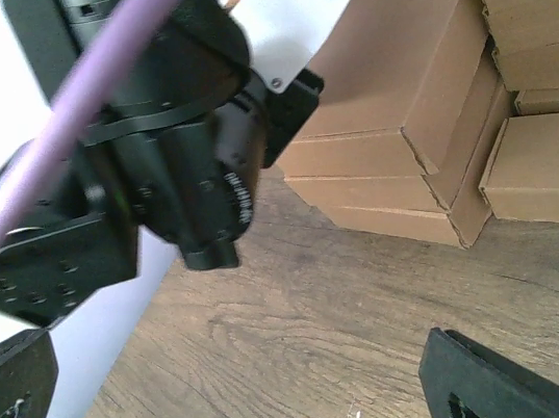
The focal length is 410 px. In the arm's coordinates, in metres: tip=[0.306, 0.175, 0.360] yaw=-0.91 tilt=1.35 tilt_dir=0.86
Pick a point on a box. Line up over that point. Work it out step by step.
Box: pixel (524, 181)
Spot straight below the gripper: below the image
Error right in the image ≈ 0.109 m
Error up in the image ≈ 0.253 m
Image right, in the arm's axes = (cos(yaw), sin(yaw)) = (cos(-0.91), sin(-0.91)) = (0.614, -0.790)
Image up, in the arm's axes = (-sin(yaw), cos(yaw)) = (0.790, 0.614)
Move = error right · image right + error up · image up = 0.109 · (0.614, -0.790) + 0.253 · (0.790, 0.614) = (0.267, 0.069) m
Goal = tip + move = (0.306, 0.175) + (0.267, 0.069) = (0.573, 0.244) m
Length of the move = √(0.267² + 0.069²) = 0.276 m
Lined up before the move (within 0.02 m)? 0.276 ≥ 0.02, so no
